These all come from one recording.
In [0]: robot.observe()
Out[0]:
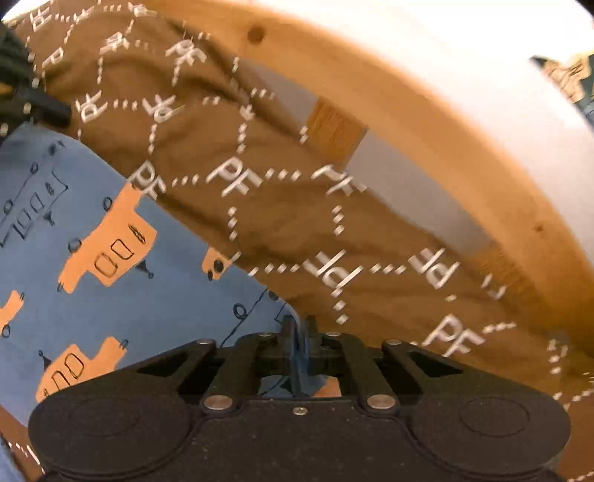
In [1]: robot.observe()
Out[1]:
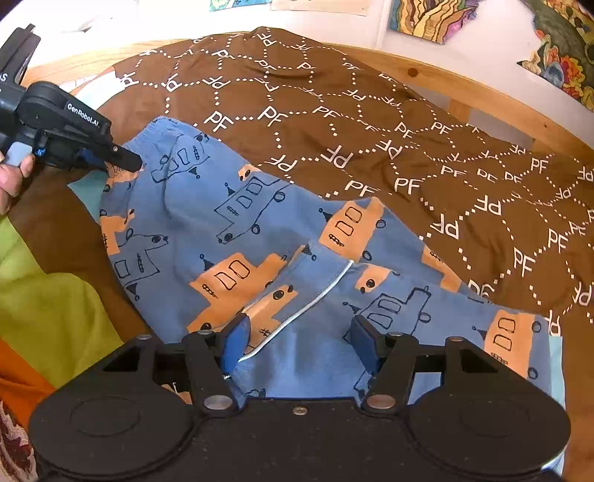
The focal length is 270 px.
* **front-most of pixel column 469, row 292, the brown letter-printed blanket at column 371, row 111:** pixel column 469, row 292
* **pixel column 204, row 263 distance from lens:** 200 mm
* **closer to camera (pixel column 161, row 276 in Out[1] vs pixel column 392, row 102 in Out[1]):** pixel column 161, row 276 in Out[1]
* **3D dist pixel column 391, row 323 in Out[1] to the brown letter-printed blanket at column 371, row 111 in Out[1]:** 352 mm
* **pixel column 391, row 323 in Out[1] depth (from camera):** 174 mm
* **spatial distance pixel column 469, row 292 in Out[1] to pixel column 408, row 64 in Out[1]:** 461 mm
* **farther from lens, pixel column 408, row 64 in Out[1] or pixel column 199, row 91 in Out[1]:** pixel column 408, row 64 in Out[1]
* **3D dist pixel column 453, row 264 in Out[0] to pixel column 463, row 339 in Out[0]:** 61 mm
